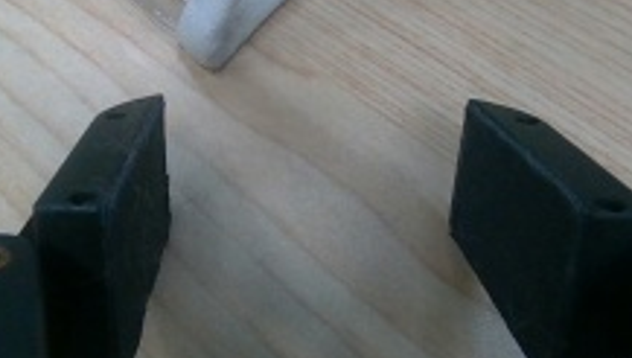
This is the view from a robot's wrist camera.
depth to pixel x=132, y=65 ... 121 mm
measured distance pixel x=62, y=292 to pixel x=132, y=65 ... 65 mm
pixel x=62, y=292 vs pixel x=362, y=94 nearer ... pixel x=62, y=292
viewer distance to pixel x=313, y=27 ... 130 mm
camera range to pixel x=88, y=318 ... 68 mm
